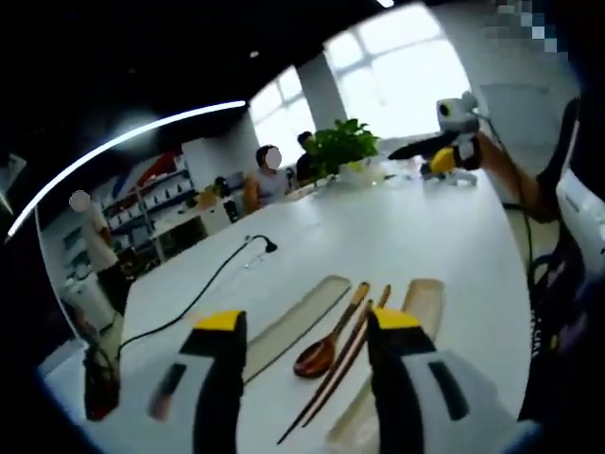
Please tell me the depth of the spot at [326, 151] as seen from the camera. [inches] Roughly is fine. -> 40
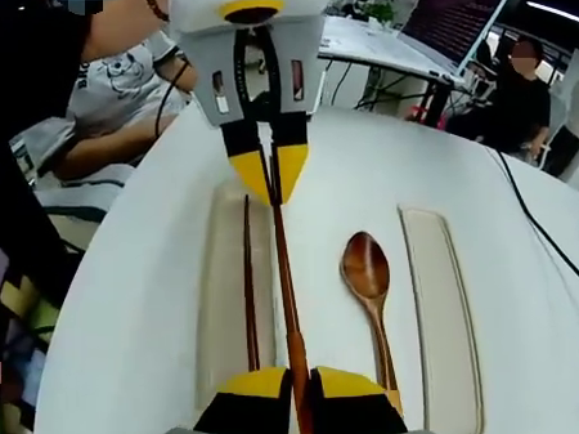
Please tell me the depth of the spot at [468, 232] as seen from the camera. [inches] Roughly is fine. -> 10
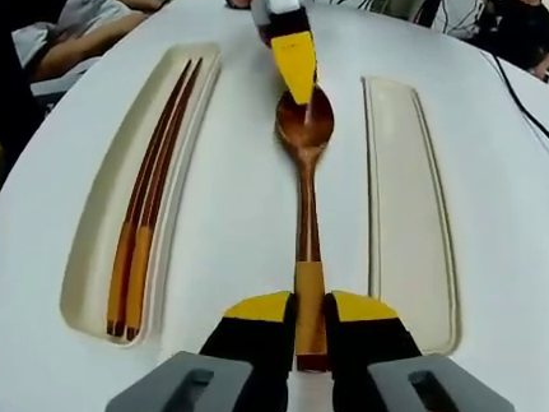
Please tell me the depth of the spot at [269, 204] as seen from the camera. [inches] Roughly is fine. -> 6
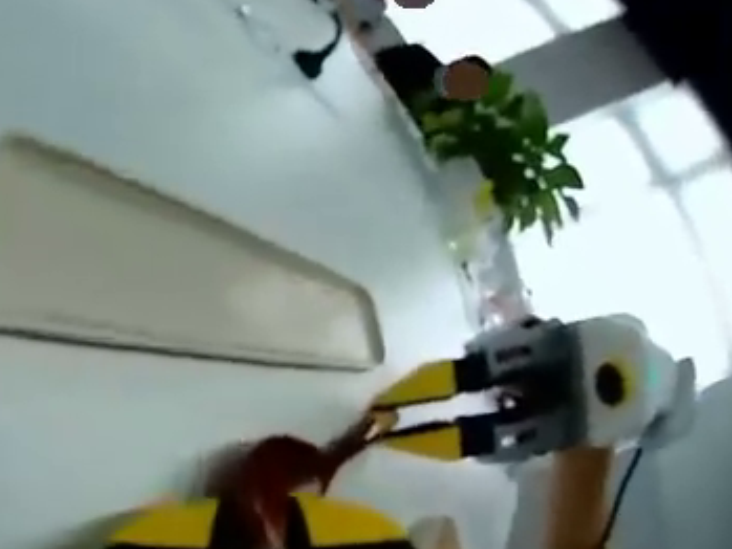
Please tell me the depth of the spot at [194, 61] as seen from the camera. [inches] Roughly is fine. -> 9
